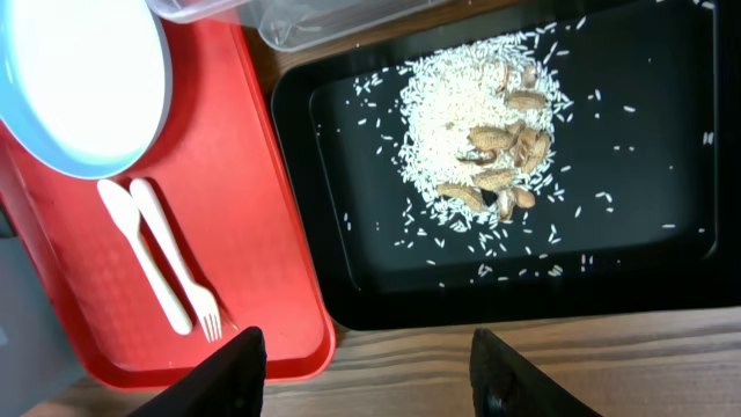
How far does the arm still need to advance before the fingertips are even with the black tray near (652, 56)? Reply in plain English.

Still 16.4 cm.

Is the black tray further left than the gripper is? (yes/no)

No.

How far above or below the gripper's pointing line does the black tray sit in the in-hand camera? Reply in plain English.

Just 6.1 cm up.

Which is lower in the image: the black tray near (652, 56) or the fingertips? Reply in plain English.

The fingertips are lower in the image.

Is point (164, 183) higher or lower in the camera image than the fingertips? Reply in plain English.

Point (164, 183) is higher in the camera image.

